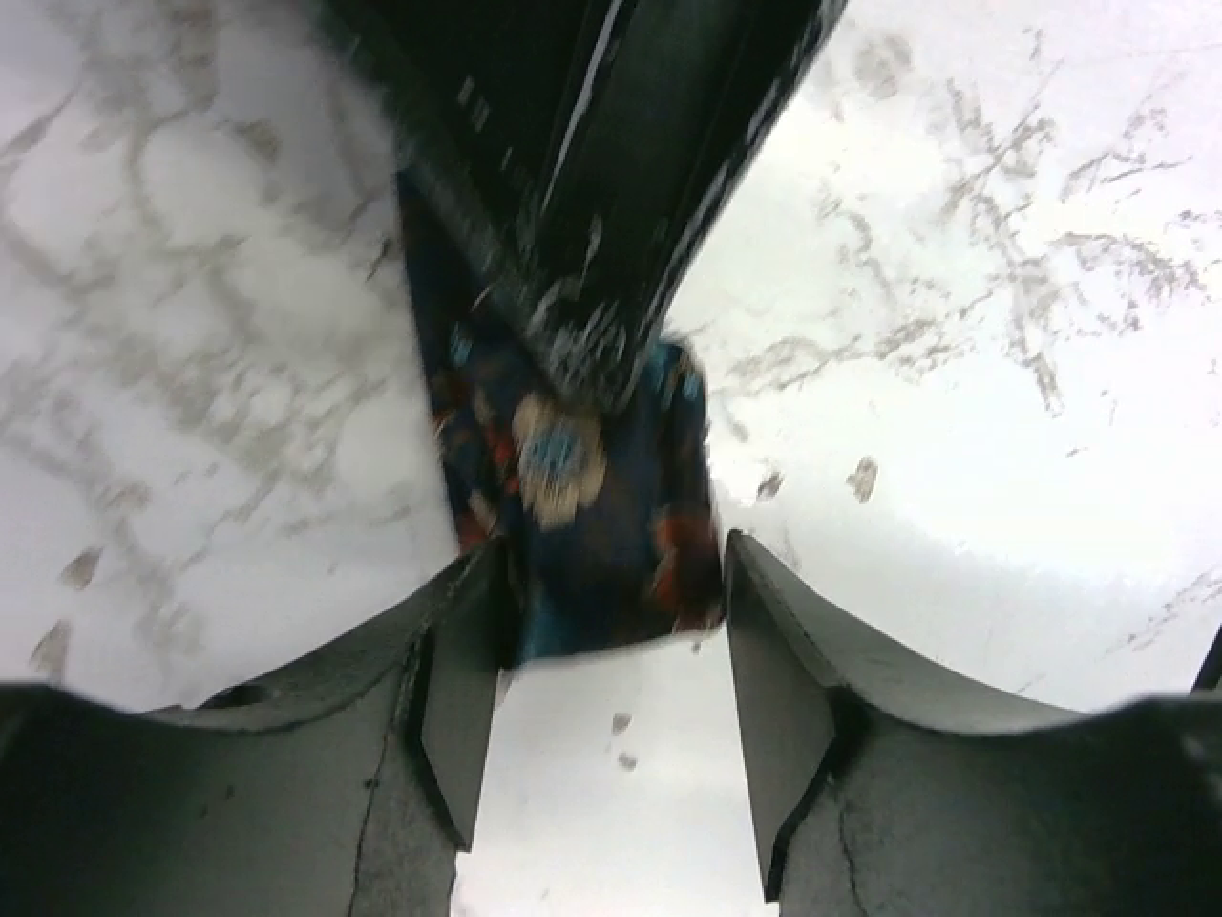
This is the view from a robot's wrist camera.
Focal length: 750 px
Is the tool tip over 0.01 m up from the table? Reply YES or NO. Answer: YES
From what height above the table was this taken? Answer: 0.159 m
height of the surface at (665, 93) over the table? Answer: 0.058 m
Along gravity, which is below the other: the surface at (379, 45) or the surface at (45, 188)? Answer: The surface at (45, 188)
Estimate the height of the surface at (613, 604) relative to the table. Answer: 0.034 m
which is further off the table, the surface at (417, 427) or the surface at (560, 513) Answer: The surface at (560, 513)
